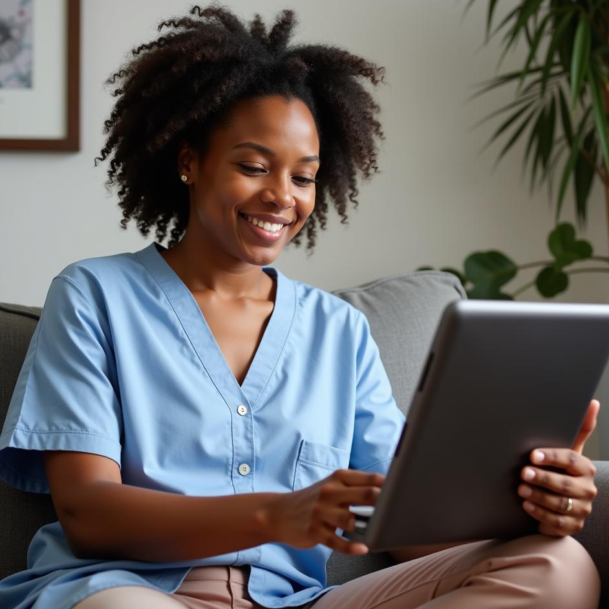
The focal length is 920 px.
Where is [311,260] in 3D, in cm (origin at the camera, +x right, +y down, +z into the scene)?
(2, -11, 224)

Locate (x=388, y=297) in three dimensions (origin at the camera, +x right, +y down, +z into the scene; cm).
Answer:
(15, -1, 160)

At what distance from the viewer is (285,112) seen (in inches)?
51.6

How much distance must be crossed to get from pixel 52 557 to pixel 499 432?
1.86ft

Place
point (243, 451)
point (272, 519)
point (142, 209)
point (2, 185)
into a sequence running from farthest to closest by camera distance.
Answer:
point (2, 185), point (142, 209), point (243, 451), point (272, 519)

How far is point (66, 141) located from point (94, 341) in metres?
1.11

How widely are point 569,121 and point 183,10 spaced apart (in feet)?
3.12

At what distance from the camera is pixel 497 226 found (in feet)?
7.55

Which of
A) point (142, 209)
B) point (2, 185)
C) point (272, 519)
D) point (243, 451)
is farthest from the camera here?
point (2, 185)

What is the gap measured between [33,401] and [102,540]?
0.64ft

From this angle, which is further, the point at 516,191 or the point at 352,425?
the point at 516,191

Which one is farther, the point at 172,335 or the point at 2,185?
the point at 2,185

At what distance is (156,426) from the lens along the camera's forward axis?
3.82 feet

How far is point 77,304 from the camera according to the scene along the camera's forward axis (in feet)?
3.87

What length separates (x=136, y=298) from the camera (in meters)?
1.24

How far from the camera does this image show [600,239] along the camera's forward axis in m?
2.33

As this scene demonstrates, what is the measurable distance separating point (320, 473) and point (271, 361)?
17cm

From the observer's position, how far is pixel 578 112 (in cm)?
232

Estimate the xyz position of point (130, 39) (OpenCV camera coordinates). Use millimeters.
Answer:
(-412, -628, 2181)

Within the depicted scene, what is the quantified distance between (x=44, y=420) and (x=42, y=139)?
1199 mm

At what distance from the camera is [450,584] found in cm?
103

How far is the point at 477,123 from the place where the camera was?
2292mm

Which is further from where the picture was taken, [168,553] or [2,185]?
[2,185]
